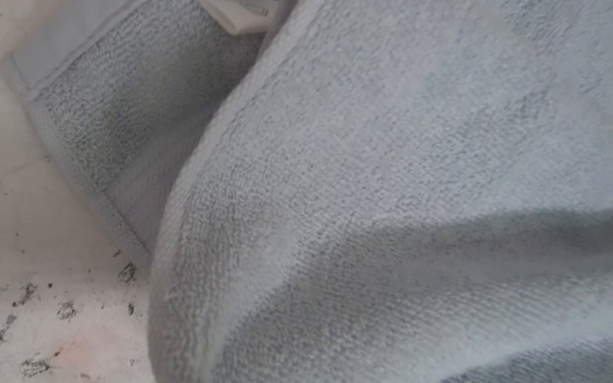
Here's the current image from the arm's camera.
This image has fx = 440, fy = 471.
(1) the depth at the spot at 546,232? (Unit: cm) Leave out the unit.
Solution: 15.9
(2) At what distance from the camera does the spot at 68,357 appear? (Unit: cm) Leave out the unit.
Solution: 13.3
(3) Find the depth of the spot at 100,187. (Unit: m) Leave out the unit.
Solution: 0.131
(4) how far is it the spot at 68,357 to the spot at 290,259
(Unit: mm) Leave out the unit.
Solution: 81
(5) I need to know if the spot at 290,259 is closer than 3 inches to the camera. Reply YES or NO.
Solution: NO
